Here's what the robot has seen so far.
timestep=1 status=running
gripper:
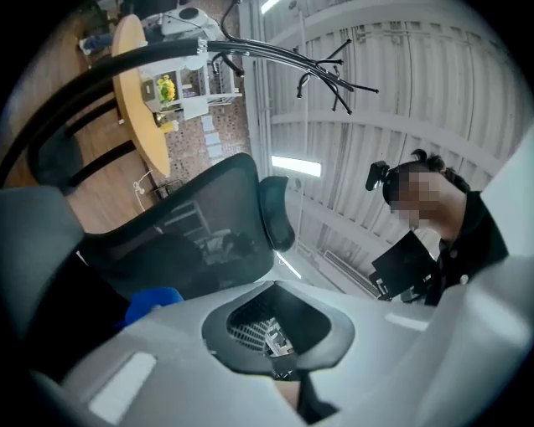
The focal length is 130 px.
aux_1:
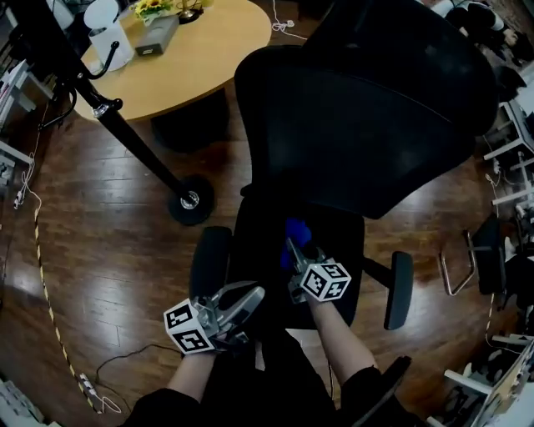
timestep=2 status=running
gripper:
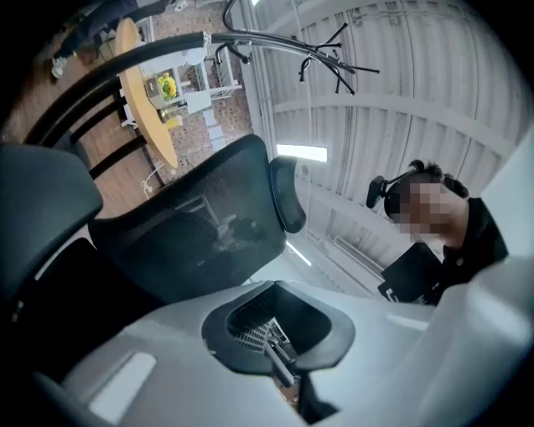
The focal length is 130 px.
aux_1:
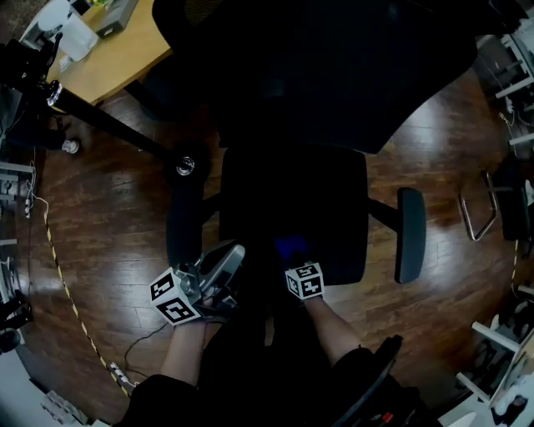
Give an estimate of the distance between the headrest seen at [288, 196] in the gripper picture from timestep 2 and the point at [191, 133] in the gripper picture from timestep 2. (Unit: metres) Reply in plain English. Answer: About 2.42 meters apart.
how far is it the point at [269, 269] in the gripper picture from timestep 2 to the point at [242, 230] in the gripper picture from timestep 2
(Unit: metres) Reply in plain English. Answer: Looks like 3.77 meters.
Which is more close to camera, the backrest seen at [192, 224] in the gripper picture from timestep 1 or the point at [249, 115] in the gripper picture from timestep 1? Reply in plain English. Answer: The backrest seen at [192, 224] in the gripper picture from timestep 1 is the nearer one.
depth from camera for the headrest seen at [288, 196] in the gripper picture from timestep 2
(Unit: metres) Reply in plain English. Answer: Looks like 0.51 meters.
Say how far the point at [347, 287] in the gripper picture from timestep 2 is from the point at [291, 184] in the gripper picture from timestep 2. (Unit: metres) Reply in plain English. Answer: My estimate is 3.46 meters.
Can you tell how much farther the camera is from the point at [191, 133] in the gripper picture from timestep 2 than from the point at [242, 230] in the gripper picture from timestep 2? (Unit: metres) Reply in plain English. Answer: It's 1.46 meters deeper.
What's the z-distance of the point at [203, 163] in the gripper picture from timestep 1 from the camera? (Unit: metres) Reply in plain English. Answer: Depth: 2.20 meters.
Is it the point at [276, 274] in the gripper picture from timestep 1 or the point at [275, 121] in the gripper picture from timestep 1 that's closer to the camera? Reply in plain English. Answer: I'd say the point at [275, 121] in the gripper picture from timestep 1.
